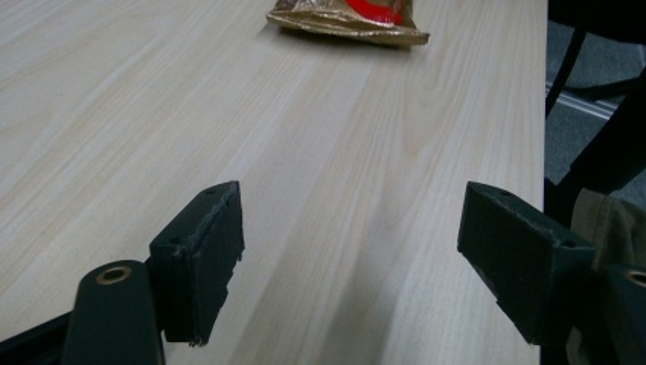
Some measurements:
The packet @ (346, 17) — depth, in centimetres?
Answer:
About 19.2 centimetres.
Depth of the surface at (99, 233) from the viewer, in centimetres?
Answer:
The surface at (99, 233) sits about 13.1 centimetres away.
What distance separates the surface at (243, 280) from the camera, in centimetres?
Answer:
Roughly 12.9 centimetres.
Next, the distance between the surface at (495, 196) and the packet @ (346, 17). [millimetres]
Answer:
roughly 149 millimetres
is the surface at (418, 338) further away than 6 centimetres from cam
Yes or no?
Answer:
Yes
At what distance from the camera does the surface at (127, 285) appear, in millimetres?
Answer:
61 millimetres from the camera.
